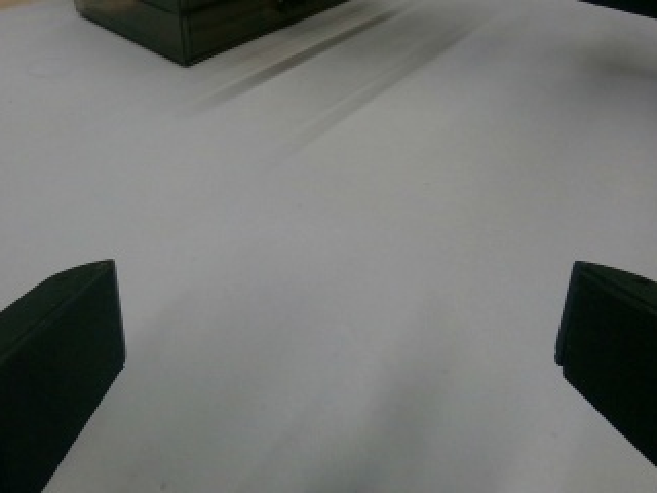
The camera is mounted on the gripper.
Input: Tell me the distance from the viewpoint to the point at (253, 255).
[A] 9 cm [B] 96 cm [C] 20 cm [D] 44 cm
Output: C
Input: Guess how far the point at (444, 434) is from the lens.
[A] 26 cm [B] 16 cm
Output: B
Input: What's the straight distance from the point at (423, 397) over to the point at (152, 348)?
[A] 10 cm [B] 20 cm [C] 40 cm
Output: A
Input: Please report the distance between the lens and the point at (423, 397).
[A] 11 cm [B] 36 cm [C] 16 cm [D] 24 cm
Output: C
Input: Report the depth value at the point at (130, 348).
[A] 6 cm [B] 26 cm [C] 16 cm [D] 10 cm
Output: C
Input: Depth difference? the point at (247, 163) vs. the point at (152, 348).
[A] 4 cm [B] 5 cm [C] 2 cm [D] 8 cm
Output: D
